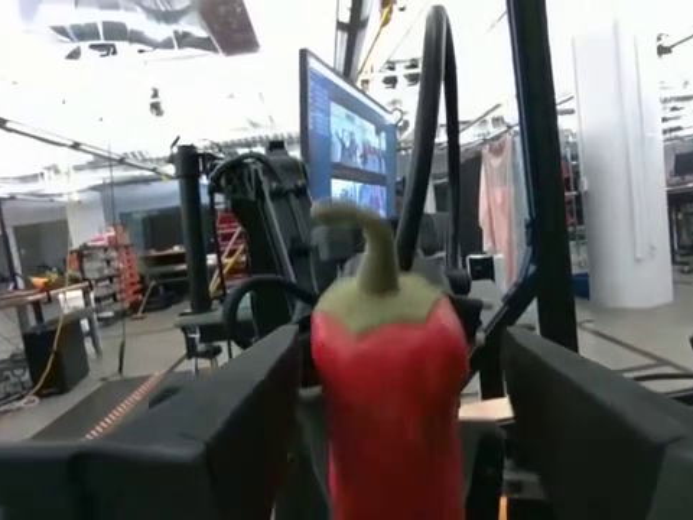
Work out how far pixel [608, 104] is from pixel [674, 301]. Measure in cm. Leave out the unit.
173.5
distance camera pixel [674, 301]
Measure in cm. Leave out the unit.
382.8
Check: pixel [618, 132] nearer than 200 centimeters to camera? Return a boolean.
false
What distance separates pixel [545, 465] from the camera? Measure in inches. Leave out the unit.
3.4
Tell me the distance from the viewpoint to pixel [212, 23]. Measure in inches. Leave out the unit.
128.6
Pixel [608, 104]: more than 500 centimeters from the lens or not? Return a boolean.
false
